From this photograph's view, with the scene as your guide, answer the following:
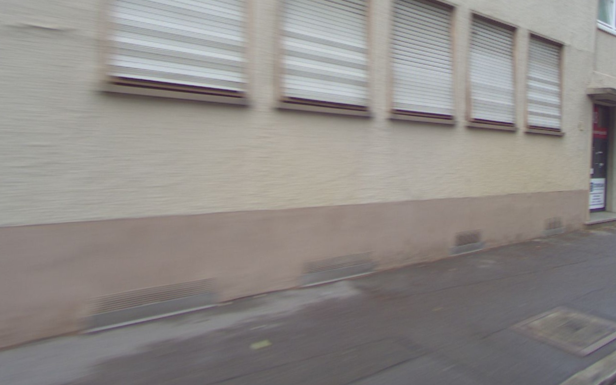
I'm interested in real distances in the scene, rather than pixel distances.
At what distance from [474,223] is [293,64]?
11.2 feet

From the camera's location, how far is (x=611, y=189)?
1000cm

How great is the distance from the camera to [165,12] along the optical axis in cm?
380

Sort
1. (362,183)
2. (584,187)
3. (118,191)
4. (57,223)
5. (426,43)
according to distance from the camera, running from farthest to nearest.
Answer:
(584,187) > (426,43) > (362,183) > (118,191) > (57,223)

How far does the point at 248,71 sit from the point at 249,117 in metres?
0.39

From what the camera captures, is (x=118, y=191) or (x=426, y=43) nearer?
(x=118, y=191)

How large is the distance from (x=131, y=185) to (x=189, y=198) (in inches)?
18.3

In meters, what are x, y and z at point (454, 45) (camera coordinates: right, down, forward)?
(1.84, -1.77, 5.90)

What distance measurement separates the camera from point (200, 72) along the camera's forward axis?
3974 mm

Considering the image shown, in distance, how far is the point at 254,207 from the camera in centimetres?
443

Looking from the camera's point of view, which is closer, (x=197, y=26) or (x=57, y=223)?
(x=57, y=223)

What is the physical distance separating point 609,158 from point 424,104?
6698 mm

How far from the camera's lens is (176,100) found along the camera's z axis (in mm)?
3909

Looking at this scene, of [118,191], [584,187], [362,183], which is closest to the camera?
[118,191]

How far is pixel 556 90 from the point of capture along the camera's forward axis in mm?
7525

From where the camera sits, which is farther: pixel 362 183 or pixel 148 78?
pixel 362 183

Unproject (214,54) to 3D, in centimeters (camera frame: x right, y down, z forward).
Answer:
(-78, -110, 403)

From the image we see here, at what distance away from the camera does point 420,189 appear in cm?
568

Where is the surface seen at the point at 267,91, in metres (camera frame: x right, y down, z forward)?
(-0.36, -0.87, 4.37)

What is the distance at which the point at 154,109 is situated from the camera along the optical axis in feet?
12.6

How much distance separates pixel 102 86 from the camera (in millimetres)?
3540

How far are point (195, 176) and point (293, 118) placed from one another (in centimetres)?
108

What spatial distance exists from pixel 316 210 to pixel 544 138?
4509 millimetres
